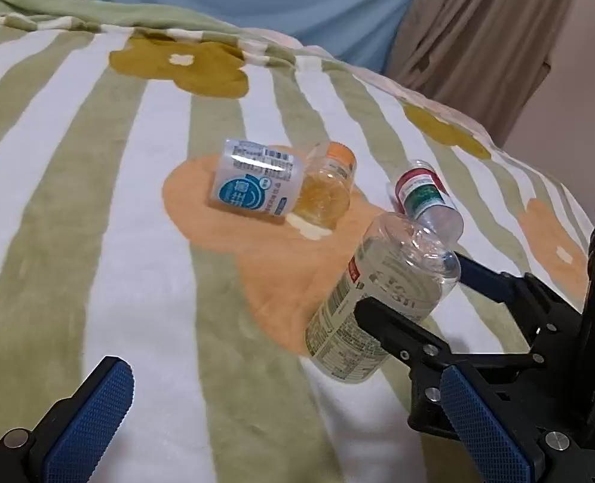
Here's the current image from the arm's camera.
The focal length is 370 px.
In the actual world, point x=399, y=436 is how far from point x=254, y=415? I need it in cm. roughly 10.3 centimeters
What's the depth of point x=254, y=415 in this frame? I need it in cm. roughly 19.3 centimeters
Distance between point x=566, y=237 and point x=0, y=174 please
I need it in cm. roughly 94.1 centimeters
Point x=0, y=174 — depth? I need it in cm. roughly 24.4 centimeters
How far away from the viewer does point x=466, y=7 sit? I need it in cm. roughly 96.1 centimeters
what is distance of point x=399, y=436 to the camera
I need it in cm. roughly 21.7 centimeters
